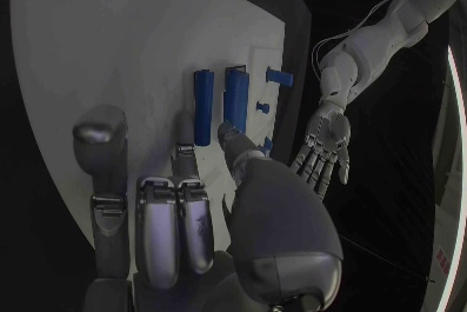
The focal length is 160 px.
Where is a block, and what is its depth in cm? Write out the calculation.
Pixel: (237, 104)
Endpoints: (223, 99), (247, 100)
Size in the image = sqrt((247 - 223)**2 + (100 - 99)**2) = 24 px
Real size ~ 2.4 cm
Depth = focal length * real size / size in the image = 160 * 2.4 / 24 = 16.0 cm
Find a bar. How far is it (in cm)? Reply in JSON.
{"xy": [205, 104], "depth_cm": 13.0}
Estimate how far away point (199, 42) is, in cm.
12.9
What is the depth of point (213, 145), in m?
0.192
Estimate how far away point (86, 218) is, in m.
0.089
